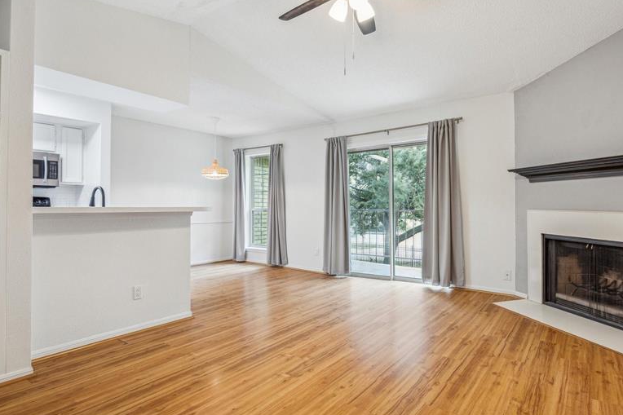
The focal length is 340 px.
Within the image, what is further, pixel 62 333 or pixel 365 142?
pixel 365 142

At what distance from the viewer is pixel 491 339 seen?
114 inches

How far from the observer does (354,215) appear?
5843mm

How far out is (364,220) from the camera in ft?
18.8

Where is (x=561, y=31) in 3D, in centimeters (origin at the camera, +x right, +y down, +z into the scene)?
(236, -166, 308)

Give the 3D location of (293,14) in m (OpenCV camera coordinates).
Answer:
(-0.14, -1.53, 2.68)

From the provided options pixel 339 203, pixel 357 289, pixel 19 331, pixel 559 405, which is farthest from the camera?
pixel 339 203

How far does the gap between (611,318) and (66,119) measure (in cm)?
665

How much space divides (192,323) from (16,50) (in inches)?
102

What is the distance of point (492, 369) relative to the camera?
7.72 ft

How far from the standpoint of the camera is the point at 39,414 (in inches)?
76.3

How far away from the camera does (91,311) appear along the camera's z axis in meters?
2.93

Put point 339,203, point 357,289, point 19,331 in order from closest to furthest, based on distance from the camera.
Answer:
point 19,331, point 357,289, point 339,203

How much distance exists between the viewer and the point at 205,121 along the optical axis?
6234 millimetres

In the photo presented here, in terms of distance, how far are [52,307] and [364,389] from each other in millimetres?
2439

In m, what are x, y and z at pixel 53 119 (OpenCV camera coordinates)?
(-3.37, -1.16, 4.56)

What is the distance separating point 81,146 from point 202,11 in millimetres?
2907

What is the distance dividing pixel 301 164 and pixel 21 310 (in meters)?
4.67

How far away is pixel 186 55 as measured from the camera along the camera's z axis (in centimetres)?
371

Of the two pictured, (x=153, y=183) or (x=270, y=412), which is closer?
(x=270, y=412)

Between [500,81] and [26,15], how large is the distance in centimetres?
459

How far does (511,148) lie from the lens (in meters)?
4.24

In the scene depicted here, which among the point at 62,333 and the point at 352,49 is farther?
the point at 352,49
